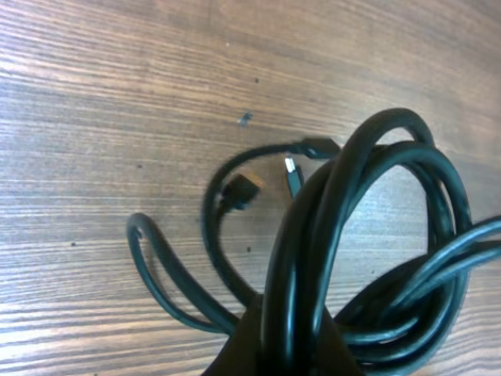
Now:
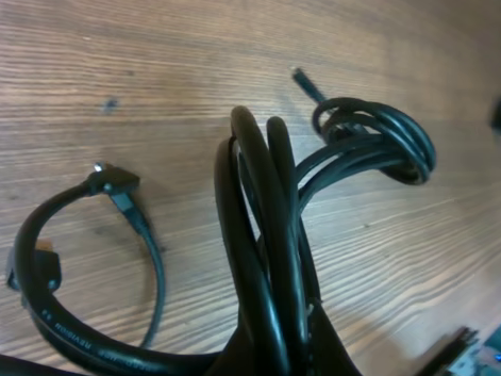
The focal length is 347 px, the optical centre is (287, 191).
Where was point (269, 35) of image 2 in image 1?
[387, 63]
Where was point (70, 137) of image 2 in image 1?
[194, 130]
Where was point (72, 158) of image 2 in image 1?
[191, 148]
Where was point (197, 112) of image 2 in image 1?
[305, 126]
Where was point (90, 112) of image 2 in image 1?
[216, 110]
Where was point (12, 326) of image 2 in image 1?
[113, 286]
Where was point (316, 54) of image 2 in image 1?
[429, 88]
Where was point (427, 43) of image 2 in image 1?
out of view
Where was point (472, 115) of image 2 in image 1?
out of view
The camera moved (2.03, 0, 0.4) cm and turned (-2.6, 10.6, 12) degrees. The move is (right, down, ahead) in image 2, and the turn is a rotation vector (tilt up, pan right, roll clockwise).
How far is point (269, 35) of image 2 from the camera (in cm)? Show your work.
Same point in image 1: (387, 63)
Lens distortion: small
Corrected for the turn = (387, 63) rotated by (2.6, -10.6, -12) degrees = (292, 37)
Disparity in x = 292 - 269 = 23 px
Pixels from centre = 292 - 287 = 5 px
Depth = (focal length × move right - pixels from centre × move ahead) / disparity = (347 × 2.03 - 5 × 0.4) / 23 = (704.41 - 2) / 23 = 702.41 / 23 = 30.5 cm
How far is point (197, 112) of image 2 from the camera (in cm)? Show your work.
Same point in image 1: (305, 126)
Lens distortion: small
Corrected for the turn = (305, 126) rotated by (2.6, -10.6, -12) degrees = (225, 113)
Disparity in x = 225 - 197 = 28 px
Pixels from centre = 225 - 287 = -62 px
Depth = (focal length × move right - pixels from centre × move ahead) / disparity = (347 × 2.03 - (-62) × 0.4) / 28 = (704.41 - (-24.8)) / 28 = 729.21 / 28 = 26.0 cm
